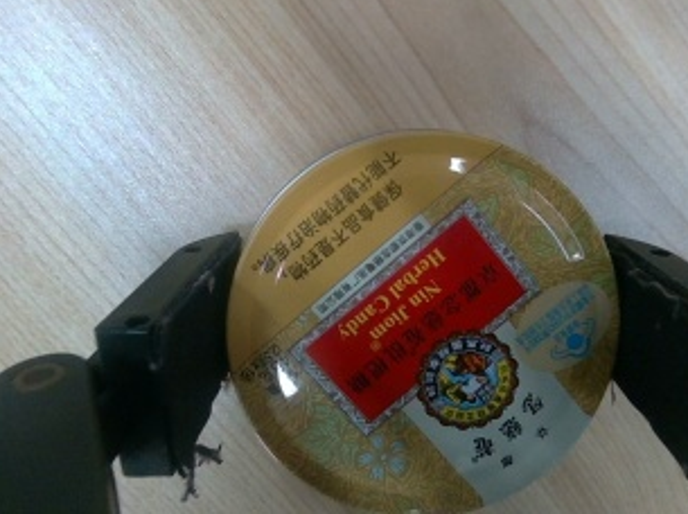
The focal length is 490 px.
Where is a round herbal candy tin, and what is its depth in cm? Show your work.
Location: (422, 309)
Edges: (228, 321), (616, 321)
Apparent size = 616 - 228 = 388 px
True size: about 6.6 cm
Distance from the camera = focal length * true size / apparent size = 490 * 6.6 / 388 = 8.3 cm
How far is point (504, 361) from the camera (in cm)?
8.2
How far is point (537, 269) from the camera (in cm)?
8.0
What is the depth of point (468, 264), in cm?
7.9
